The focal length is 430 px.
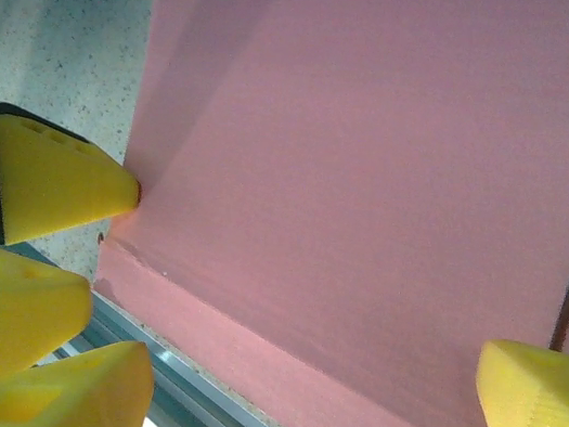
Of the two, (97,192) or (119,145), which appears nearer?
(97,192)

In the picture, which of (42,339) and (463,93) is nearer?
(42,339)

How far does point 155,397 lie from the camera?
0.842ft

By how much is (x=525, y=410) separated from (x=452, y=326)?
60 mm

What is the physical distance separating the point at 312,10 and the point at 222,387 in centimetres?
18.5

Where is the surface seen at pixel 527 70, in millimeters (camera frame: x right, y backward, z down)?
(79, -132, -46)

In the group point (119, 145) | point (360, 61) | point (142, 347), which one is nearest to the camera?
point (142, 347)

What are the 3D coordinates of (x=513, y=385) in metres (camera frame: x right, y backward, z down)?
(0.043, -0.077, 0.032)

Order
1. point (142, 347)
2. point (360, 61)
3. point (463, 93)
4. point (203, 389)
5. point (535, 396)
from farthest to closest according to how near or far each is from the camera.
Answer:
1. point (203, 389)
2. point (360, 61)
3. point (463, 93)
4. point (142, 347)
5. point (535, 396)

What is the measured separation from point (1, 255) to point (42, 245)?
0.848 ft

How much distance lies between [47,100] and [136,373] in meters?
0.31

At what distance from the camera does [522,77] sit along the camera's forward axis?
133 millimetres

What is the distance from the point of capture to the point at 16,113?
189 mm

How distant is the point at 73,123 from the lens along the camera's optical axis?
0.31 m

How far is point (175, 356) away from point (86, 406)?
0.18 metres

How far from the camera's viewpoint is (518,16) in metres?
0.13

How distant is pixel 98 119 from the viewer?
28.8cm

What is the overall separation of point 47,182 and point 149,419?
0.504 ft

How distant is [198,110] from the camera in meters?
0.21

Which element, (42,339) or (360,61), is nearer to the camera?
(42,339)

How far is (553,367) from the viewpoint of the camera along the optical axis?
2.86 inches

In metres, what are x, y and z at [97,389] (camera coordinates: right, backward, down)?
(-0.032, -0.074, 0.030)

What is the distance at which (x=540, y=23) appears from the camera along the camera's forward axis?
13.0cm
